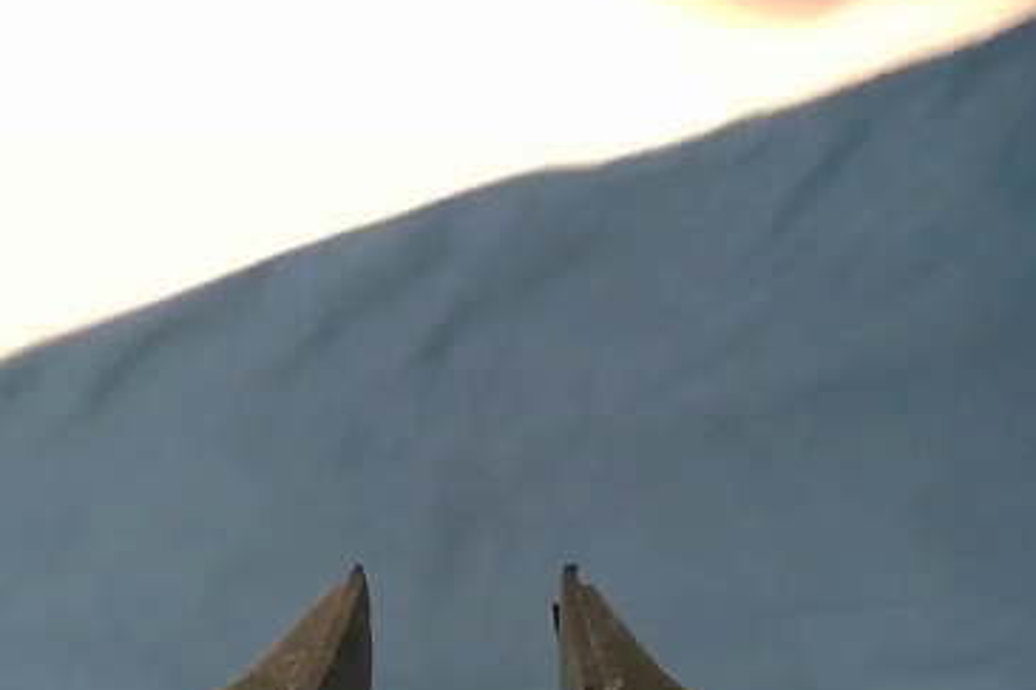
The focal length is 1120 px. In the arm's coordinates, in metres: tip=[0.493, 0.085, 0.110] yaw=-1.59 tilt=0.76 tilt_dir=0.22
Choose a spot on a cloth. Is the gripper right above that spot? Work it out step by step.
Cloth: at (957, 401)
Spot straight below the gripper: (574, 501)
Offset right in the picture: about 0.076 m
Offset up in the picture: about 0.022 m
Picture right, in the arm's axes = (cos(yaw), sin(yaw)) = (cos(-1.59), sin(-1.59)) = (-0.019, -1.000)
Picture up, in the arm's axes = (-sin(yaw), cos(yaw)) = (1.000, -0.019)
Move = offset right * picture right + offset up * picture up = 0.076 * (-0.019, -1.000) + 0.022 * (1.000, -0.019) = (0.021, -0.076) m
Goal = tip + move = (0.493, 0.085) + (0.021, -0.076) = (0.514, 0.009) m
Length of the move = sqrt(0.021^2 + (-0.076)^2) = 0.079 m
Lined up (within 0.02 m)? 0.079 >= 0.02, so no
